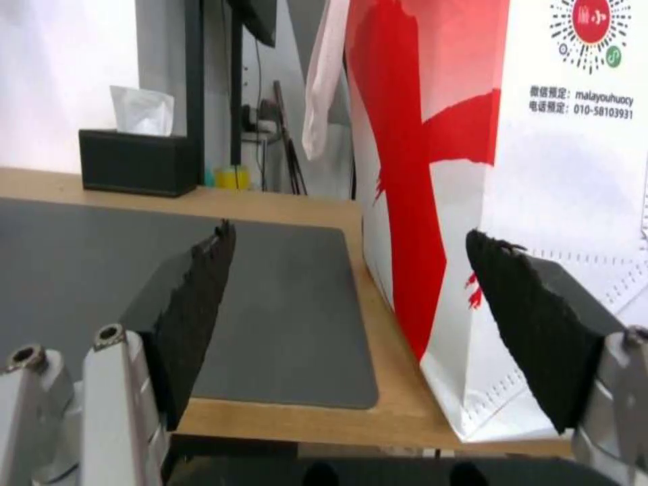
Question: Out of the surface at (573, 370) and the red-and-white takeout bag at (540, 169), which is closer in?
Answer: Going with the surface at (573, 370).

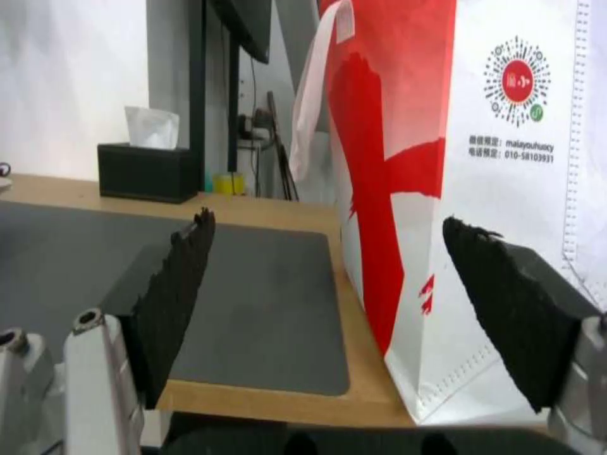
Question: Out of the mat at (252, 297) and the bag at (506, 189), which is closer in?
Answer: Going with the bag.

